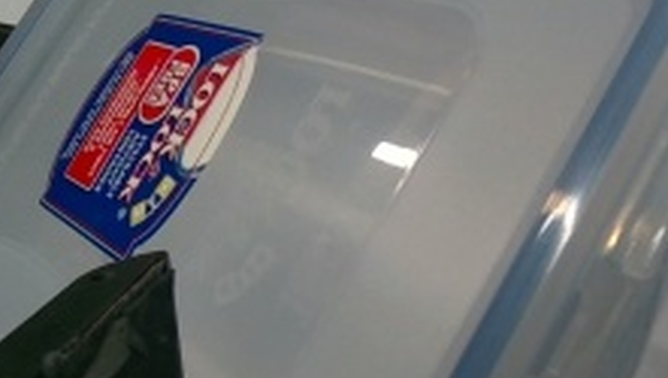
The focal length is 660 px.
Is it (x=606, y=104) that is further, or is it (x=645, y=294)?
(x=645, y=294)

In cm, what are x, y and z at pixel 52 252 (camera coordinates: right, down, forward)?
(-5.8, 1.4, 14.2)

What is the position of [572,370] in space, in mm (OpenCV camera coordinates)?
(33, 25, 87)

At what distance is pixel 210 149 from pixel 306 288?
3.9 cm

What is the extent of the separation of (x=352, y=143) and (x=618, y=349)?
0.08 metres

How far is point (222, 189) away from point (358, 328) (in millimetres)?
40

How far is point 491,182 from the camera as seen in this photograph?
8.8cm

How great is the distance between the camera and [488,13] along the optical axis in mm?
102

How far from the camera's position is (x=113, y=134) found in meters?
0.15

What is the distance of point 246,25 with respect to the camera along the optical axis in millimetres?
137

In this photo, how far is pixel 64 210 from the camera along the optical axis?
145mm

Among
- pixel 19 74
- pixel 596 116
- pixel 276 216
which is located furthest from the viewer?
pixel 19 74

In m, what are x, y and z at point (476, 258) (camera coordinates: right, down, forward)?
(0.019, 0.009, 0.085)

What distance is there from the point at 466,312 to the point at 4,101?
0.16 metres

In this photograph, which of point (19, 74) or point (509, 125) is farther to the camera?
point (19, 74)

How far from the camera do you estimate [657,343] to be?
130mm

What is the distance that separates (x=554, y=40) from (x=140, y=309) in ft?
0.22

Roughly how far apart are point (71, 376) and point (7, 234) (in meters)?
0.10

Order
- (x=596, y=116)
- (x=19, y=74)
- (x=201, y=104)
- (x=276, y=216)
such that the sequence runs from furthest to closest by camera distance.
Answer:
(x=19, y=74) → (x=201, y=104) → (x=276, y=216) → (x=596, y=116)

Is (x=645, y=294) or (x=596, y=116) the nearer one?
(x=596, y=116)

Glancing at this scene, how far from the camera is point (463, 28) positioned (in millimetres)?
104

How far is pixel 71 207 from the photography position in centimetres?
14.4

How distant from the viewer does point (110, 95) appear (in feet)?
0.51
